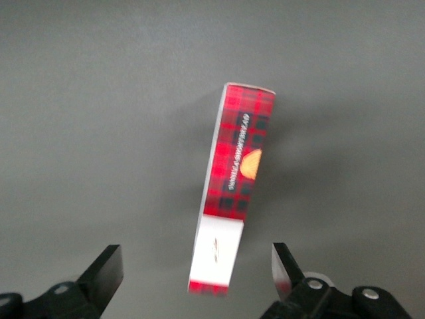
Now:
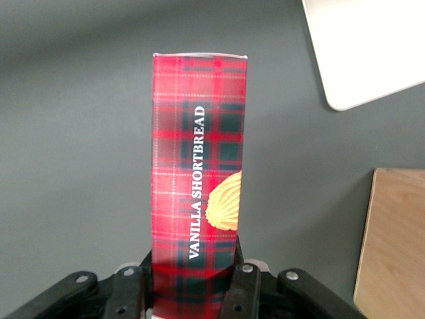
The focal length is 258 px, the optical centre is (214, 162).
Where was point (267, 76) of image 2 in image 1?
[415, 41]
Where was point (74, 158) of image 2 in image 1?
[50, 150]
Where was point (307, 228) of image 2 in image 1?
[415, 304]
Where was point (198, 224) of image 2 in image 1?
moved
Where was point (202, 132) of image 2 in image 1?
moved
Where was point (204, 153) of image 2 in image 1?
moved
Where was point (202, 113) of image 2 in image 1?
moved
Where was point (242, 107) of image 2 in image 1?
moved
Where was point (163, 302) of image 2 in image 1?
moved
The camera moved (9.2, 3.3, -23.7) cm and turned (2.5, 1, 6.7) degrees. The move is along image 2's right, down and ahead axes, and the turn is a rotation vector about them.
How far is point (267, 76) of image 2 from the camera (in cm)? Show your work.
Match in image 1: (415, 41)
Lens distortion: small
Without the rotation = (415, 41) rotated by (-2.5, -1, -6.7) degrees = (390, 34)
Shift in x = 390 − 267 = 123 px
Pixels from centre = 390 − 214 = 176 px
Depth = (focal length × move right − pixels from centre × move ahead) ÷ shift = (258 × 9.2 − 176 × (-23.7)) ÷ 123 = (2373.6 − (-4171.2)) ÷ 123 = 6544.8 ÷ 123 = 53.2 cm
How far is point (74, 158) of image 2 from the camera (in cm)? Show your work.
Match in image 1: (50, 150)
Lens distortion: small
Without the rotation = (50, 150) rotated by (-2.5, -1, -6.7) degrees = (44, 181)
Shift in x = 44 − 74 = -30 px
Pixels from centre = 44 − 214 = -170 px
Depth = (focal length × move right − pixels from centre × move ahead) ÷ shift = (258 × 9.2 − (-170) × (-23.7)) ÷ (-30) = (2373.6 − 4029) ÷ (-30) = -1655.4 ÷ (-30) = 55.2 cm
